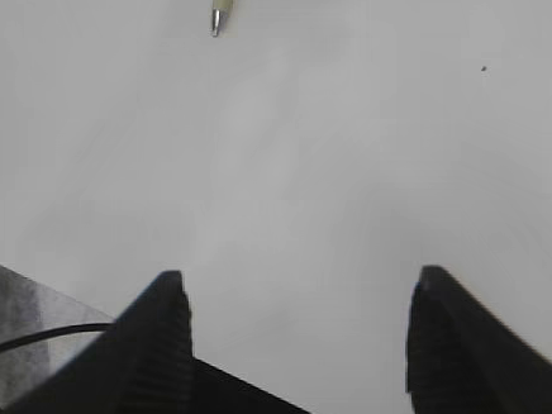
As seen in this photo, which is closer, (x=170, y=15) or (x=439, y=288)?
(x=439, y=288)

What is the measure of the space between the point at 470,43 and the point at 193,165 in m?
0.190

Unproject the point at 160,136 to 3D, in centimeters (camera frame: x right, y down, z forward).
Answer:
(-7.7, -4.8, 41.6)

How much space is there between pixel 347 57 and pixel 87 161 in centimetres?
19.1

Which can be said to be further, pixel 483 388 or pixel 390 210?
pixel 390 210

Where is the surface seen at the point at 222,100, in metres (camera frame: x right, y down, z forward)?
(-0.035, -0.070, 0.403)

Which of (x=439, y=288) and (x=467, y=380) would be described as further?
(x=439, y=288)

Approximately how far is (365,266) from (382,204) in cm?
4.0

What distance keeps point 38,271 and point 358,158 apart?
237mm

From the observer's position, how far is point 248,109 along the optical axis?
1.307 feet

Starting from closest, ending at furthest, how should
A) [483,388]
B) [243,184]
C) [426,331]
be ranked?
[483,388] < [426,331] < [243,184]

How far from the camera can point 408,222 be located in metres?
0.373

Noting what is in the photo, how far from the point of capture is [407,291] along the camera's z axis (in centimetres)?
37.6

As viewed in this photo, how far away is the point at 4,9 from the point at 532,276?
1.296 feet

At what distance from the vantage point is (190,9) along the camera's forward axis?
407 millimetres

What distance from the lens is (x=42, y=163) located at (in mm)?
441

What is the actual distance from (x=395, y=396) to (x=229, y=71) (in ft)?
0.743

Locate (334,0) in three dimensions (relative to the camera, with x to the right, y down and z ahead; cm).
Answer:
(3.7, -12.9, 38.0)

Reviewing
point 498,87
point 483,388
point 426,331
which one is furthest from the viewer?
point 498,87

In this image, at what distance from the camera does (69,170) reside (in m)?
0.436

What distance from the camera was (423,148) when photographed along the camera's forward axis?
36.9 cm

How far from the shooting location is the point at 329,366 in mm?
391

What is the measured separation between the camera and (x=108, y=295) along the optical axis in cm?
43.1
